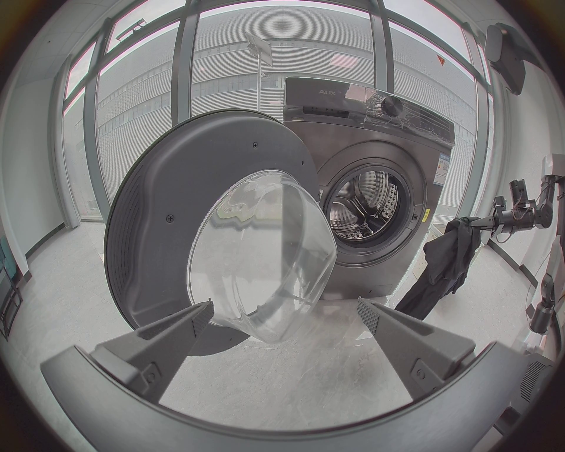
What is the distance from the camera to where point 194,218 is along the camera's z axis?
0.142 meters

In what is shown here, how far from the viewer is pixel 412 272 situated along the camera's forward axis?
797 millimetres

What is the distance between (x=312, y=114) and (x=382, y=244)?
19.60 inches

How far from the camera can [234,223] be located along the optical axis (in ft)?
0.634

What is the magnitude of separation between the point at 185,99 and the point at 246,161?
124.4 cm

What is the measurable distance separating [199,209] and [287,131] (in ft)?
0.572

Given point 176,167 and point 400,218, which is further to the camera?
point 400,218

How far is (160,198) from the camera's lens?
10.7cm

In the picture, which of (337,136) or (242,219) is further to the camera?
(337,136)

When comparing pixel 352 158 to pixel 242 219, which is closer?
pixel 242 219

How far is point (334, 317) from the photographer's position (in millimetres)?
603

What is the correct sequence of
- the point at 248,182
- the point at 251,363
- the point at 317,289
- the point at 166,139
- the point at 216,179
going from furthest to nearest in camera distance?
1. the point at 251,363
2. the point at 317,289
3. the point at 248,182
4. the point at 216,179
5. the point at 166,139

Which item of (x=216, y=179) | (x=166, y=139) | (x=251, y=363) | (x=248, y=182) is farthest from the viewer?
(x=251, y=363)

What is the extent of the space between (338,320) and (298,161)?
66.6 cm

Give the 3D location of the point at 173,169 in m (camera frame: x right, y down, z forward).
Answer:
(-0.092, -0.048, 0.109)

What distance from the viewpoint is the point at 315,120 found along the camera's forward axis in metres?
0.339

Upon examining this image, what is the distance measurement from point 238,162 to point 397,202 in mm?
586

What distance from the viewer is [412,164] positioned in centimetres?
36.7

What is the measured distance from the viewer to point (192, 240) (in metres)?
0.147

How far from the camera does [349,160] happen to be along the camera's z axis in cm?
38.9

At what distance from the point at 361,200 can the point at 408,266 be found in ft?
1.304

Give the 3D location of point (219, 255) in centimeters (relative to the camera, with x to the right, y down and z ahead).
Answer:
(-8.0, 3.8, 18.4)

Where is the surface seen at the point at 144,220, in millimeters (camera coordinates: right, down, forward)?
(-117, -5, 103)
